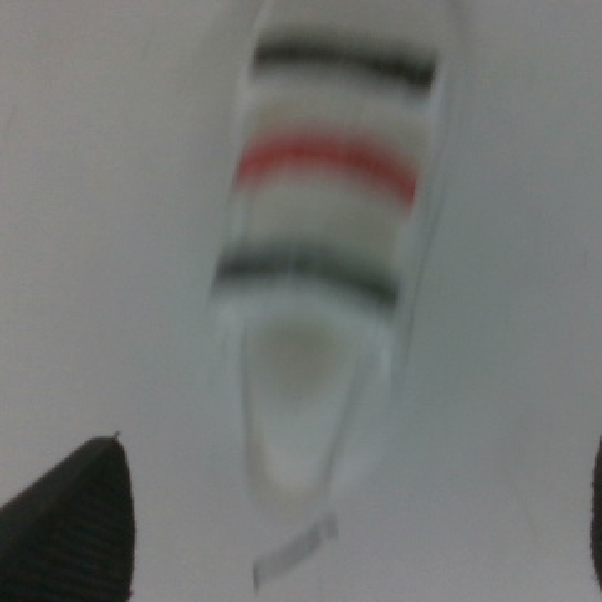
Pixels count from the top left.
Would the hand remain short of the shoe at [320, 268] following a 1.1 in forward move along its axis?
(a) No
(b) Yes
b
